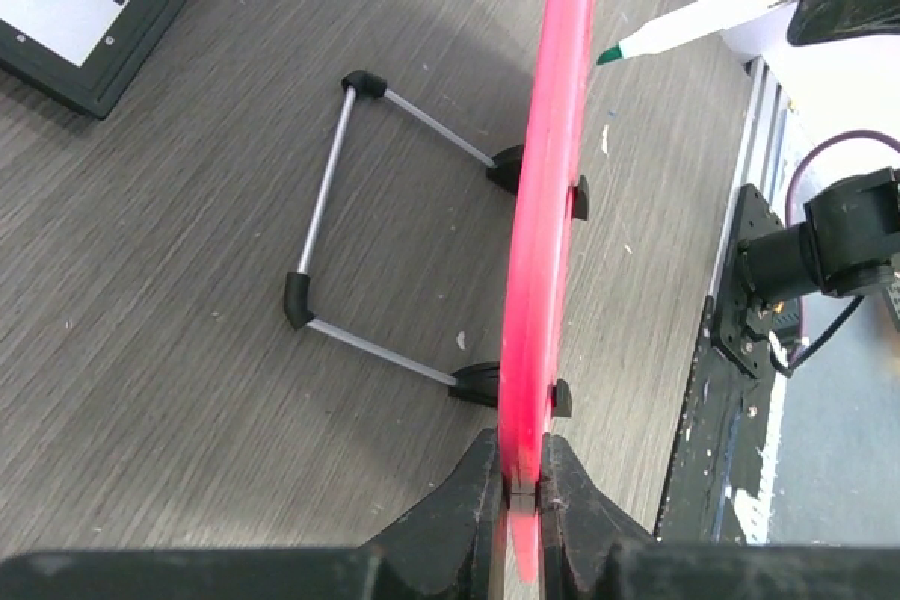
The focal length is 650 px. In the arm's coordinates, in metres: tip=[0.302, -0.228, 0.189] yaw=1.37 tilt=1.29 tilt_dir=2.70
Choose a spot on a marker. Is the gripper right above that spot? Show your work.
Marker: at (678, 30)
Going straight down, the gripper lands at: (259, 511)
Offset right in the image ~ 0.024 m
Offset up in the image ~ 0.108 m
Image right, in the arm's axes = (cos(yaw), sin(yaw)) = (cos(1.37), sin(1.37)) = (0.199, 0.980)
Image up, in the arm's axes = (-sin(yaw), cos(yaw)) = (-0.980, 0.199)
Move = offset right * image right + offset up * image up = 0.024 * (0.199, 0.980) + 0.108 * (-0.980, 0.199) = (-0.101, 0.045) m
Goal = tip + move = (0.302, -0.228) + (-0.101, 0.045) = (0.201, -0.183) m
Length of the move = sqrt((-0.101)**2 + 0.045**2) = 0.111 m
Lined up (within 0.02 m)? 0.111 >= 0.02, so no
